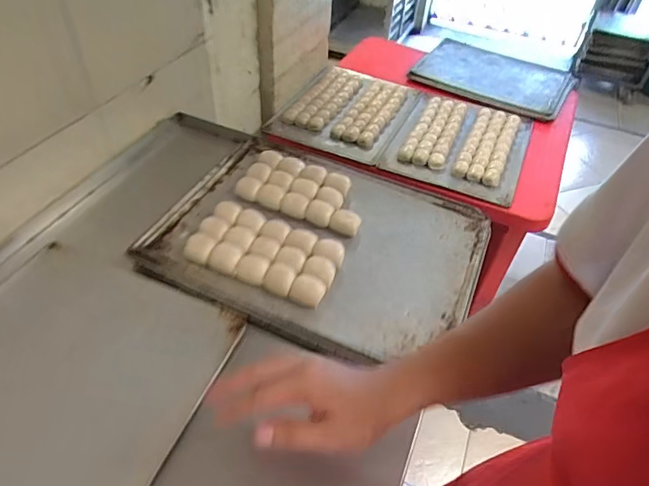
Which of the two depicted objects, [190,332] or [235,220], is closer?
[190,332]

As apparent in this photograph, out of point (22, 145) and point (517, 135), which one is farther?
point (517, 135)

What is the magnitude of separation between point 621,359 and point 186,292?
513mm

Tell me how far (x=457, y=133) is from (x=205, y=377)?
102.4 centimetres

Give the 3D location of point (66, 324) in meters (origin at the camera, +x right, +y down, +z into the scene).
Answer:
(-0.329, 0.104, 0.558)

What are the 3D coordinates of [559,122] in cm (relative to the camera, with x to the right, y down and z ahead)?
(70.6, -36.2, 135.1)

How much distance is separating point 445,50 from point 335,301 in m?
1.319

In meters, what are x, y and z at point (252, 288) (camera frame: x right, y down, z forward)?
(-0.100, 0.063, 0.611)

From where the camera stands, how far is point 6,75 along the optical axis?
638mm

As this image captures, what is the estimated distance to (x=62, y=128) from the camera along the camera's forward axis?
71.5 cm

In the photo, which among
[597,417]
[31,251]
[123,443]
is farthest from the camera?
[31,251]

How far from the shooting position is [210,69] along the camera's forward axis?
101.7 cm

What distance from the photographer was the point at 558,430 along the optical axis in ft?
0.819

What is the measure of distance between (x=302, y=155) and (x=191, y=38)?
1.264 feet

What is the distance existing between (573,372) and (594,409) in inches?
1.42

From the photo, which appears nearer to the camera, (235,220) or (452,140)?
(235,220)

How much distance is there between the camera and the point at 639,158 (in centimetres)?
30.4

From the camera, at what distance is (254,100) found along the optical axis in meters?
1.227

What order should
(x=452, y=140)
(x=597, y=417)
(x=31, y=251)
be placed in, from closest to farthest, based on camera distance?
(x=597, y=417) < (x=31, y=251) < (x=452, y=140)

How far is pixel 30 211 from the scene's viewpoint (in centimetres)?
74.9

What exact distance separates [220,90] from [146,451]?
857mm

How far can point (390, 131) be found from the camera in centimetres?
125.0

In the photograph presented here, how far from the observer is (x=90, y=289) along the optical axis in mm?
603
